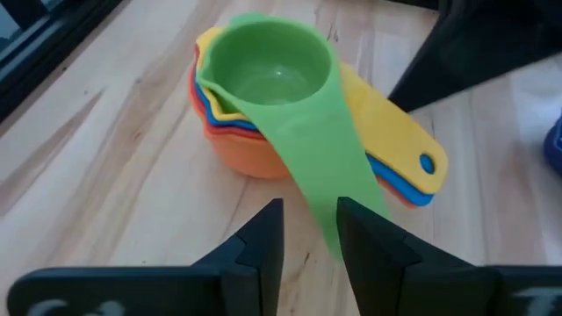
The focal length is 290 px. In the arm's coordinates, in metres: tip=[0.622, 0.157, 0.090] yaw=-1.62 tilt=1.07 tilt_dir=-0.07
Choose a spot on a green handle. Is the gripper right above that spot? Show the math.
Green handle: pixel (320, 176)
Going straight down, the gripper lands at: (299, 269)
Error right in the picture: about 0.004 m
Error up in the picture: about 0.013 m
Picture right, in the arm's axes = (cos(yaw), sin(yaw)) = (cos(-1.62), sin(-1.62)) = (-0.049, -0.999)
Picture up, in the arm's axes = (-sin(yaw), cos(yaw)) = (0.999, -0.049)
Move = error right * picture right + error up * picture up = 0.004 * (-0.049, -0.999) + 0.013 * (0.999, -0.049) = (0.013, -0.005) m
New position = tip + move = (0.622, 0.157) + (0.013, -0.005) = (0.635, 0.152) m
Length of the move = sqrt(0.013^2 + (-0.005)^2) = 0.014 m
Lined up (within 0.02 m)? 0.014 < 0.02, so yes
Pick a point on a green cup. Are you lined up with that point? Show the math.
Green cup: pixel (273, 74)
Going straight down, the gripper lands at: (299, 269)
Error right in the picture: about -0.016 m
Error up in the picture: about 0.082 m
Picture right, in the arm's axes = (cos(yaw), sin(yaw)) = (cos(-1.62), sin(-1.62)) = (-0.049, -0.999)
Picture up, in the arm's axes = (-sin(yaw), cos(yaw)) = (0.999, -0.049)
Move = error right * picture right + error up * picture up = -0.016 * (-0.049, -0.999) + 0.082 * (0.999, -0.049) = (0.083, 0.012) m
New position = tip + move = (0.622, 0.157) + (0.083, 0.012) = (0.705, 0.169) m
Length of the move = sqrt(0.083^2 + 0.012^2) = 0.084 m
Lined up (within 0.02 m)? 0.084 >= 0.02, so no
